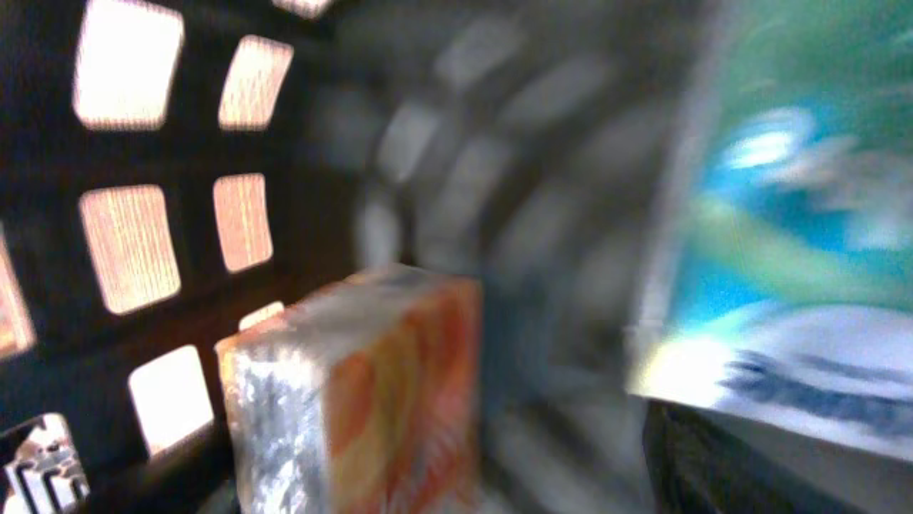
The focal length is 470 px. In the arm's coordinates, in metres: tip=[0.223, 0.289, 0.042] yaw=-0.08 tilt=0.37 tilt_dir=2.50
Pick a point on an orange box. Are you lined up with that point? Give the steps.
Orange box: at (357, 400)
Where the gripper would land: (476, 382)
Error right in the picture ≈ -0.007 m
Error up in the picture ≈ 0.019 m (as if seen from straight overhead; perspective puts the point's pixel below the landing spot)
Picture right, in the arm's axes = (cos(yaw), sin(yaw)) = (cos(-0.08), sin(-0.08)) = (0.997, -0.080)
Picture up, in the arm's axes = (-sin(yaw), cos(yaw)) = (0.080, 0.997)
Move = error right × picture right + error up × picture up = -0.007 × (0.997, -0.080) + 0.019 × (0.080, 0.997) = (-0.005, 0.020) m
New position = tip + move = (0.223, 0.289) + (-0.005, 0.020) = (0.218, 0.309) m
Length of the move = √((-0.005)² + 0.020²) = 0.021 m
Lined up (within 0.02 m)? 0.021 ≥ 0.02, so no
